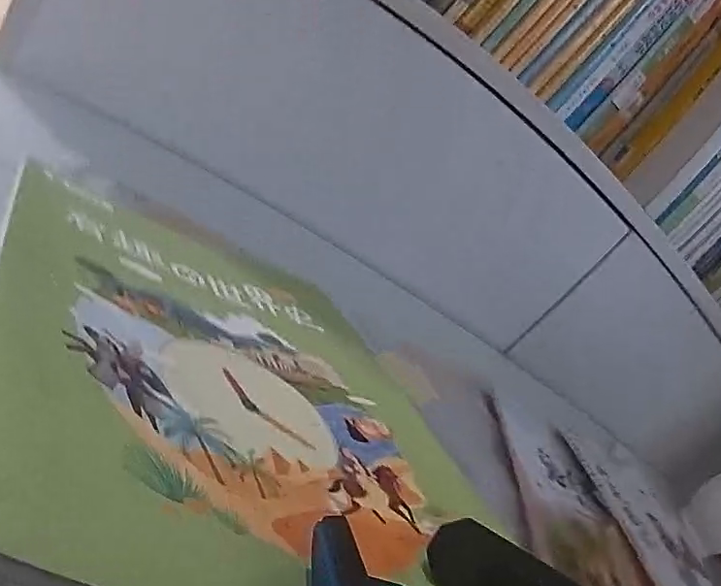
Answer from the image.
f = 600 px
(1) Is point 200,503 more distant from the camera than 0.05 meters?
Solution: Yes.
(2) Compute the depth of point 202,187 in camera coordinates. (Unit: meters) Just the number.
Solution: 0.39
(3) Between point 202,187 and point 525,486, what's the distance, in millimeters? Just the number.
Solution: 288
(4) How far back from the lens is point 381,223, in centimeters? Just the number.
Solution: 45
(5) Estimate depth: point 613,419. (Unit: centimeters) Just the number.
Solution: 62
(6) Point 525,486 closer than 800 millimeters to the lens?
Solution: Yes.
